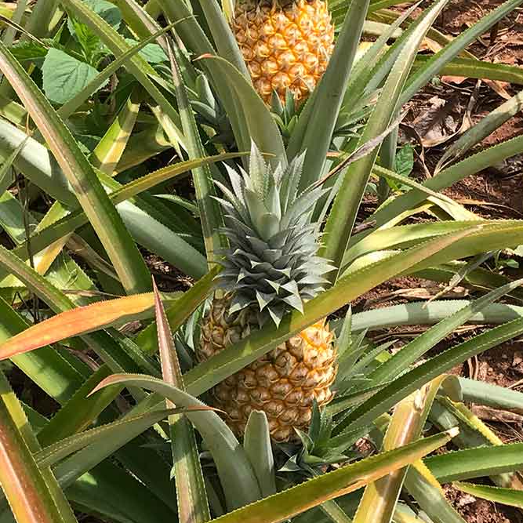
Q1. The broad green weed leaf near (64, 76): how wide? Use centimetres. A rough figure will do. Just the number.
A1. 6

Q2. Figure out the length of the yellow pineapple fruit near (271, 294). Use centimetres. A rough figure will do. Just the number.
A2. 25

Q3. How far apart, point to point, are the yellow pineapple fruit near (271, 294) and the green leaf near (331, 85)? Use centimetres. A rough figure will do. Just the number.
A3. 23

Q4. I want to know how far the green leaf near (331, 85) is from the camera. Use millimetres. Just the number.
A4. 1108

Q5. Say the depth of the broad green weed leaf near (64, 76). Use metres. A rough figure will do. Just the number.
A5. 1.36

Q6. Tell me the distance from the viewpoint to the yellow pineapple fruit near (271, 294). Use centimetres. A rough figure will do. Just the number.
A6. 98

